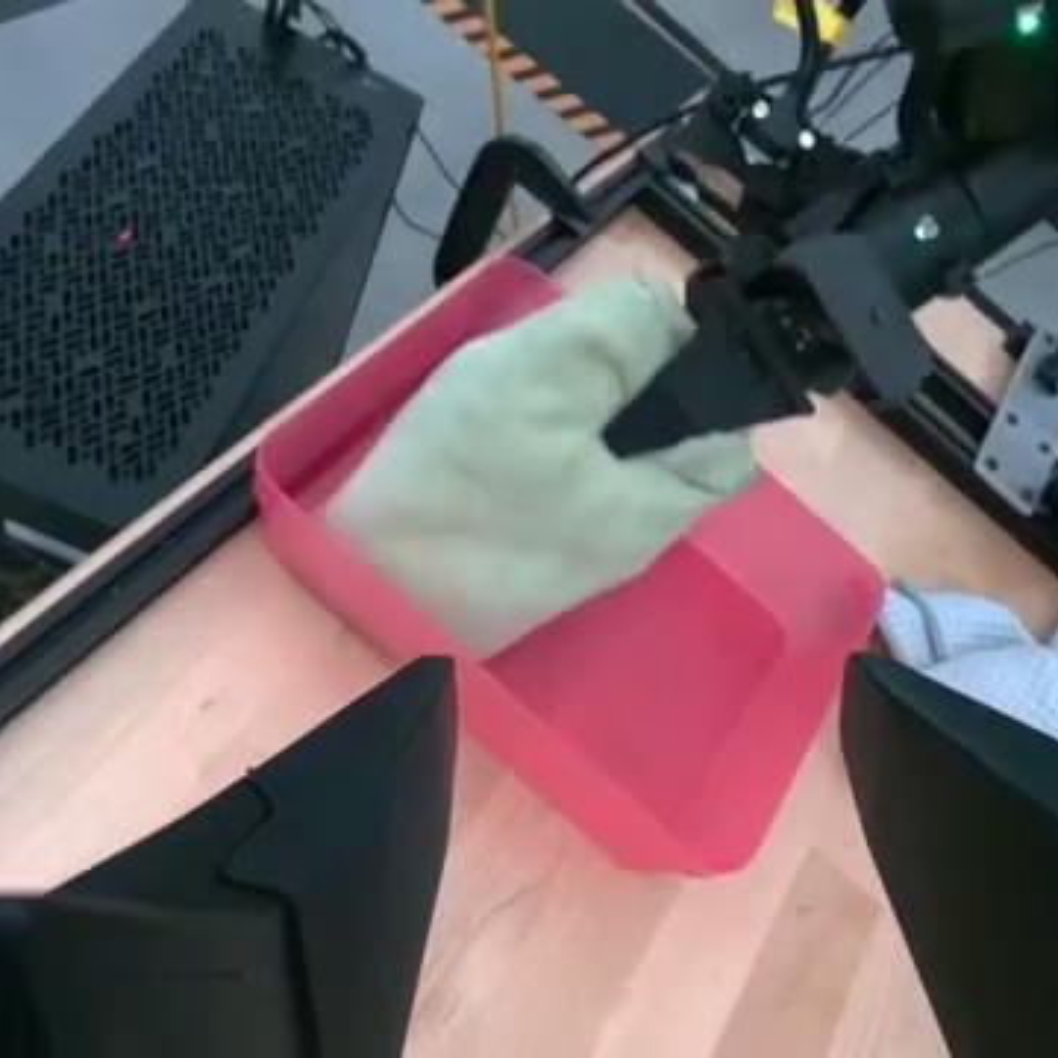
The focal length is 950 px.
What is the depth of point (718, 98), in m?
0.334
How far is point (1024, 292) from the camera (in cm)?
226.4
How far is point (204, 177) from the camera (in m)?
0.844
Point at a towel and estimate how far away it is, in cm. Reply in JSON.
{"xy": [492, 504], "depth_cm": 38.0}
